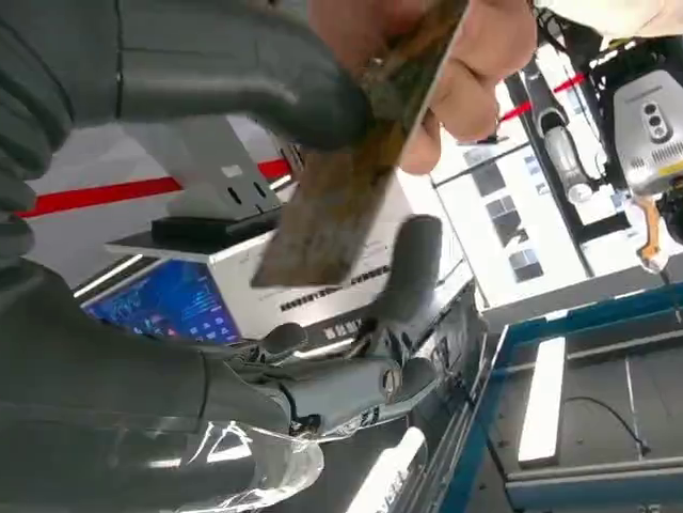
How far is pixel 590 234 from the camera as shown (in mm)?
6143

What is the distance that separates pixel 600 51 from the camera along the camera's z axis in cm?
176.1

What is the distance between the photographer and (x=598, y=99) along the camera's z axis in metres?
1.741

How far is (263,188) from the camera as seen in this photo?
1.182 m

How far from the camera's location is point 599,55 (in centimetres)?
177.2

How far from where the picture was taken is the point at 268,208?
1.169 meters
